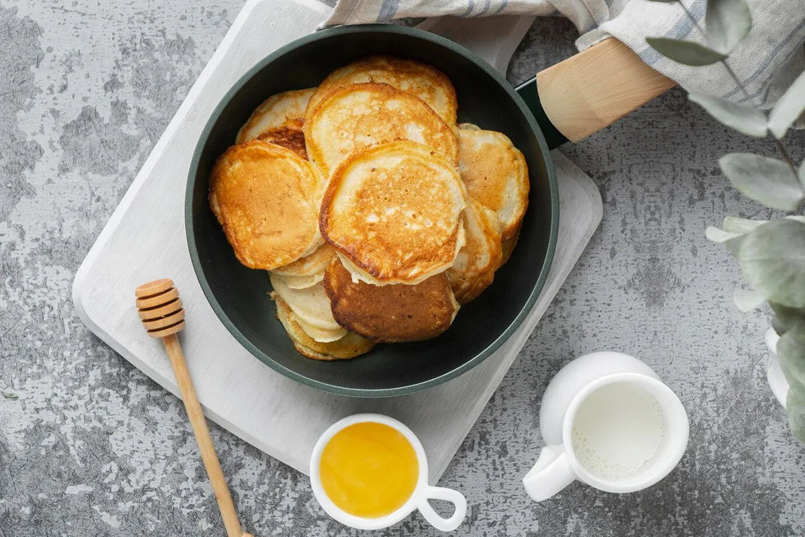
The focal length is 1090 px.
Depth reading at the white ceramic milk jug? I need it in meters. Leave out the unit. 0.715
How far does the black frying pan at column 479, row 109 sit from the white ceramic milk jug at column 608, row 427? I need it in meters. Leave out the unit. 0.226
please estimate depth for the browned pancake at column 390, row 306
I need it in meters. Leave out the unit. 0.696
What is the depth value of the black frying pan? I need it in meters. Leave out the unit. 0.727
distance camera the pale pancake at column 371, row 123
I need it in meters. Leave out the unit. 0.681
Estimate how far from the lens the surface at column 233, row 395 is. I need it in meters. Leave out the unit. 0.745
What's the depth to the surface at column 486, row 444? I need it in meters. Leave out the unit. 0.773
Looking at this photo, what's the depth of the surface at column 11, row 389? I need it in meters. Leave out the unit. 0.770
